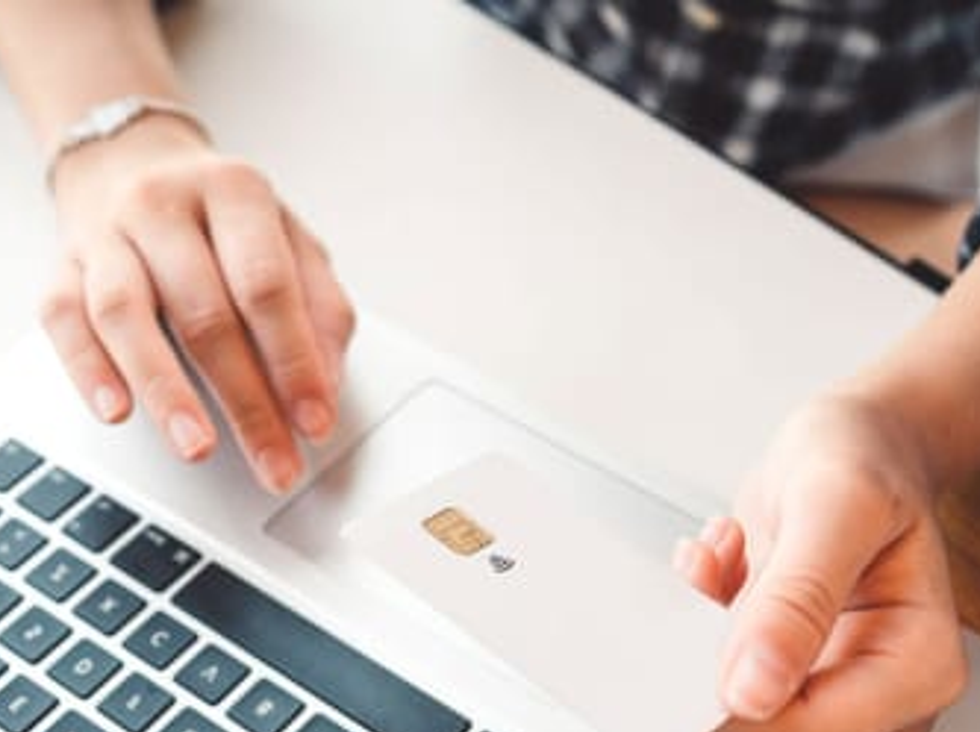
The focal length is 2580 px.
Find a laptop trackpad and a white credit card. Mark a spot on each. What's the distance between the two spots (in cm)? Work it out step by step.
Laptop trackpad: pixel (445, 448), depth: about 65.7 cm
White credit card: pixel (557, 601), depth: about 57.8 cm
Difference in the image plane: about 4.6 cm
Depth difference = 65.7 - 57.8 = 7.9 cm
Distance = sqrt(difference in the image plane^2 + depth difference^2) = sqrt(4.6^2 + 7.9^2) = 9.1 cm
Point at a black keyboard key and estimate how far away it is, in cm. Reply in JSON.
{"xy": [322, 665], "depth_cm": 61.1}
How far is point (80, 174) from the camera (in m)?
0.705
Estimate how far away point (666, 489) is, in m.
0.651
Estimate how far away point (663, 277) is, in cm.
69.6
